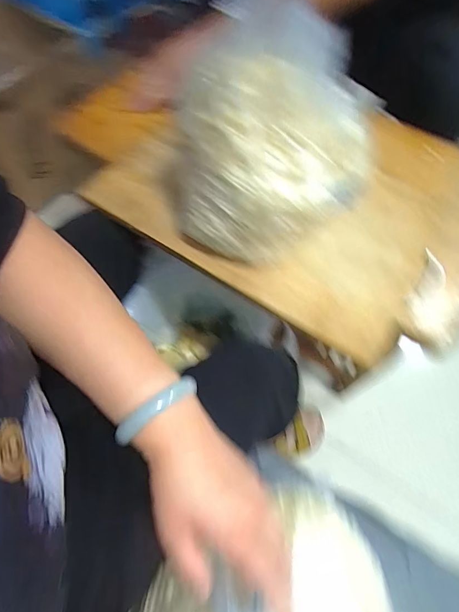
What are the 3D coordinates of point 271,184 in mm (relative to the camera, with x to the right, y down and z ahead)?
(45, -129, 373)

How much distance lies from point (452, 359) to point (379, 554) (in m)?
0.821

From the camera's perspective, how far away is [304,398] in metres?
0.897

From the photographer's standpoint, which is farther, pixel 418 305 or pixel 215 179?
pixel 418 305

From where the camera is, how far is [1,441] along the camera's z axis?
0.178 m

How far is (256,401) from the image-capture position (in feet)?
1.345

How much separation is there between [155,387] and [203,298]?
1.916ft

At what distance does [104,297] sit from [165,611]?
11.10 inches

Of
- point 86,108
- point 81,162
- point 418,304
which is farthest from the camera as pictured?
point 81,162

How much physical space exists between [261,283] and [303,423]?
47.4 centimetres

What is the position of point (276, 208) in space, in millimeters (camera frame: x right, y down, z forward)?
(51, -105, 382)

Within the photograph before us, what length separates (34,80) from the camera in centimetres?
101.5

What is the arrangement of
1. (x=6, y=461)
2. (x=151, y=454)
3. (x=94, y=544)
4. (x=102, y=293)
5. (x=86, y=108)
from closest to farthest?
(x=6, y=461) → (x=151, y=454) → (x=102, y=293) → (x=94, y=544) → (x=86, y=108)

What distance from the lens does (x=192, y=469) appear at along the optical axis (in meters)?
0.253

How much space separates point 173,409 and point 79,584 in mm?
224

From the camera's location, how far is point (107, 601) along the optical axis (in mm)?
340

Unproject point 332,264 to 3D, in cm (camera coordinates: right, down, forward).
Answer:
(14.3, -5.9, 49.2)

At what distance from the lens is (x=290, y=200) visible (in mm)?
376

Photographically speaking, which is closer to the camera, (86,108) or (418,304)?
(418,304)

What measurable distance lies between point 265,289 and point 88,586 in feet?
1.176

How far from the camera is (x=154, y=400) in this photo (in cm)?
25.9

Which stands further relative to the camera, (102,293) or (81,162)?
(81,162)

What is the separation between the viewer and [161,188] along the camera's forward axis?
0.557 metres
